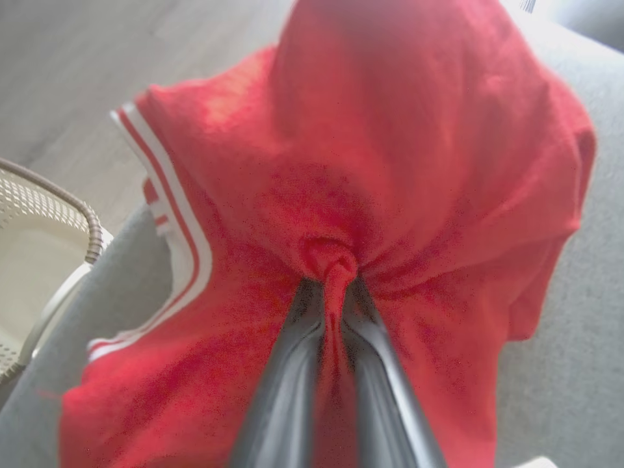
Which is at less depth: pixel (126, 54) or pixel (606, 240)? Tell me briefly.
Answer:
Pixel (606, 240) is closer.
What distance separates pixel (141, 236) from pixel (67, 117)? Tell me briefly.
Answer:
It comes to 27.5 inches.
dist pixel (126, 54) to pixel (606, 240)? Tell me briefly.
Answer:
Close to 35.4 inches.
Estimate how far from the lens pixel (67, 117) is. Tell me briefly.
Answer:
26.3 inches.
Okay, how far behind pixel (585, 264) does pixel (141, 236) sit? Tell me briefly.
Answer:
It's 1.3 inches deeper.
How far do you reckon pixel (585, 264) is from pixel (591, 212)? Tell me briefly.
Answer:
That's roughly 1.0 inches.
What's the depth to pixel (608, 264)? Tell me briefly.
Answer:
It's about 4.8 inches away.
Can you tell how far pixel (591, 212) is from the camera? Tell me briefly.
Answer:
Close to 5.2 inches.
